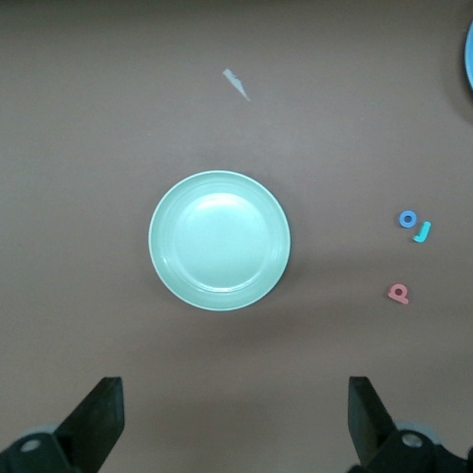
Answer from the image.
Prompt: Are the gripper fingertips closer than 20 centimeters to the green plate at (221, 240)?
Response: Nope

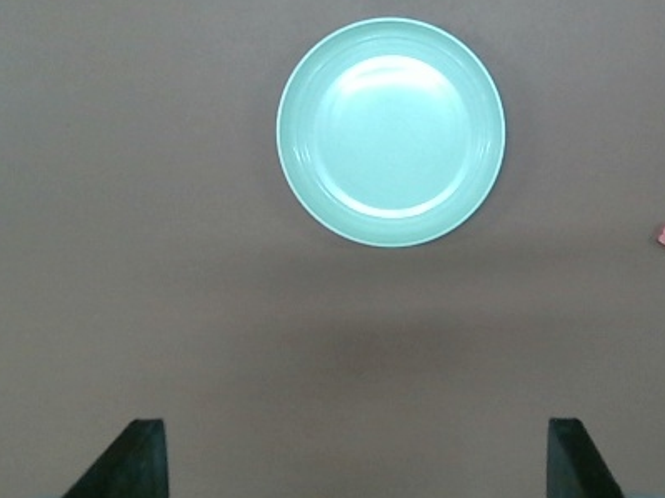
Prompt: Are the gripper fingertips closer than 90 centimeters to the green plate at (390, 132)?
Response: Yep

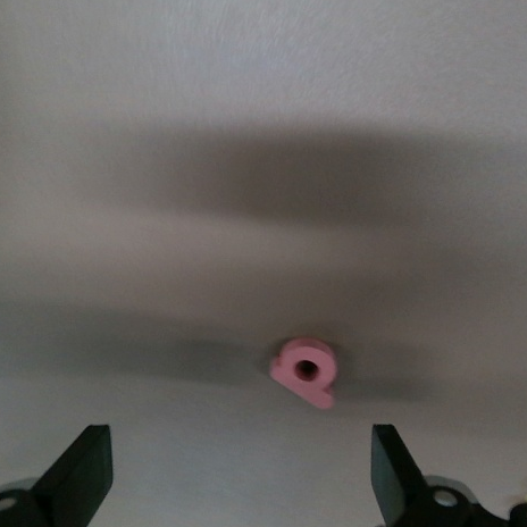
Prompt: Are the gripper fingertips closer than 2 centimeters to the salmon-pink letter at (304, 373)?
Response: Nope

